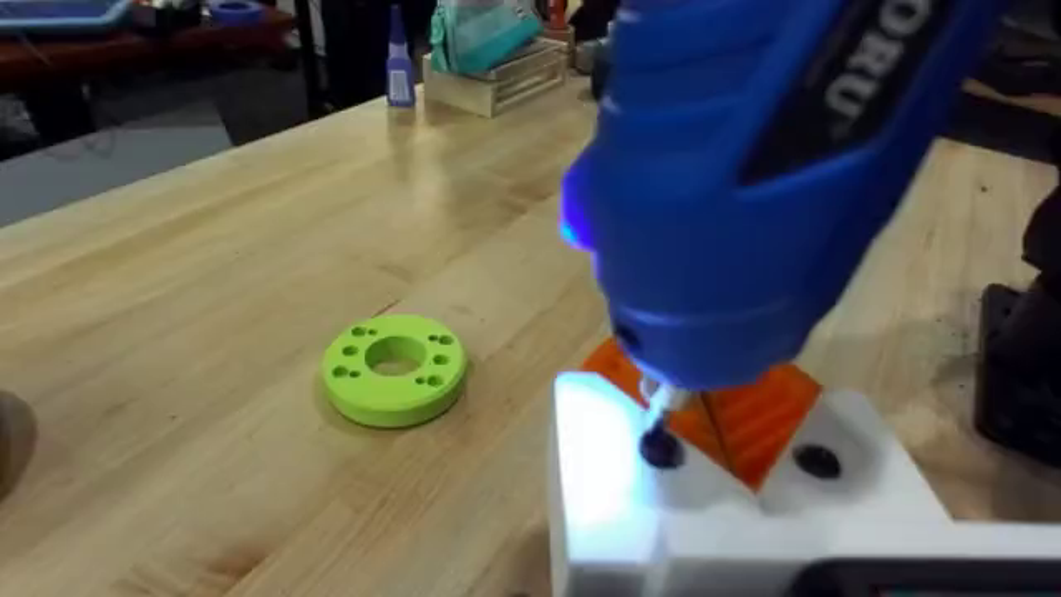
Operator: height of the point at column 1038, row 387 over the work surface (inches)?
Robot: 0.9 inches
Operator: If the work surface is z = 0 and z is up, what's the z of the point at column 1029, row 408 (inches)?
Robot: 0.8 inches
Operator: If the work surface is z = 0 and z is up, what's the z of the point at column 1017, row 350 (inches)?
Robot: 1.3 inches
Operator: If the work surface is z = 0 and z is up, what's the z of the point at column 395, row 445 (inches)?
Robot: 0.0 inches
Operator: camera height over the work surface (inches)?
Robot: 11.3 inches
